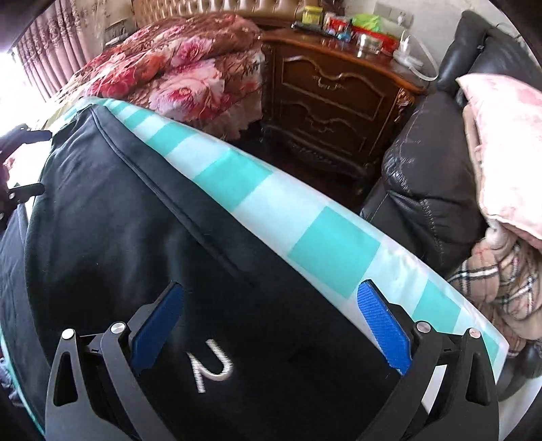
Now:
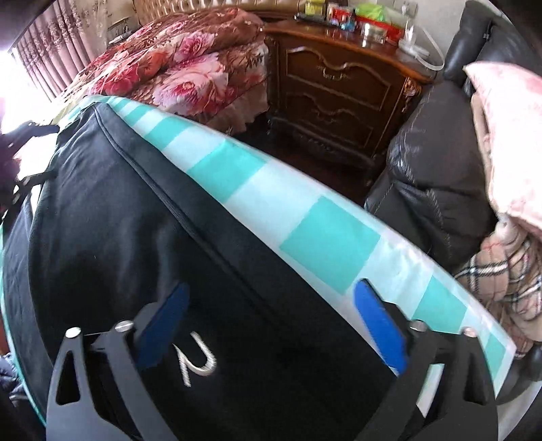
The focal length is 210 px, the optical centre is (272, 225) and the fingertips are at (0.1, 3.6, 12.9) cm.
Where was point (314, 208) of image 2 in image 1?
[319, 217]
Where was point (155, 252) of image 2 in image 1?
[163, 258]
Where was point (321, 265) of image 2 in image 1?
[326, 271]
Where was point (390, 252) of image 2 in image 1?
[390, 259]
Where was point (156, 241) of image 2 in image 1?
[163, 247]
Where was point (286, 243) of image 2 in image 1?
[293, 250]
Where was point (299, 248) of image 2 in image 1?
[305, 255]
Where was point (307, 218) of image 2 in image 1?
[312, 227]
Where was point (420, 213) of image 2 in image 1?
[415, 222]
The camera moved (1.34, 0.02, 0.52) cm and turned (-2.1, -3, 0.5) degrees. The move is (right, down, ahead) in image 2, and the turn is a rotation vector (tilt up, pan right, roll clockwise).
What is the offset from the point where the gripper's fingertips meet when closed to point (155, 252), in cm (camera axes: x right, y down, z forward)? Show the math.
Same point in image 1: (163, 258)
Lens distortion: too large to triangulate
Depth by eye: about 13.5 cm
Right of the camera: about -8.5 cm
Down from the camera: about 2.0 cm
Offset = (right, down, depth) - fingertips = (-8.5, 2.0, 13.5) - (0.1, 3.6, 12.9) = (-8.6, -1.6, 0.6) cm
Between the fingers? no
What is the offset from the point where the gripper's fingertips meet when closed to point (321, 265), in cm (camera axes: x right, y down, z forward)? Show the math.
Same point in image 1: (326, 271)
Lens distortion: small
Without the rotation = (326, 271) rotated by (2.1, 3, -0.5) degrees = (338, 263)
Shift in x = 338 - 321 = 17 px
Pixels from centre = 338 - 272 = 66 px
Depth = (focal length * move right - pixels from centre * move ahead) / shift = (210 * 1.34 - 66 * 0.52) / 17 = (281.4 - 34.32) / 17 = 247.08 / 17 = 14.5 cm
Right of the camera: about 3.5 cm
Down from the camera: about 2.9 cm
Offset = (right, down, depth) - fingertips = (3.5, 2.9, 14.5) - (0.1, 3.6, 12.9) = (3.4, -0.7, 1.6) cm
Between the fingers? no
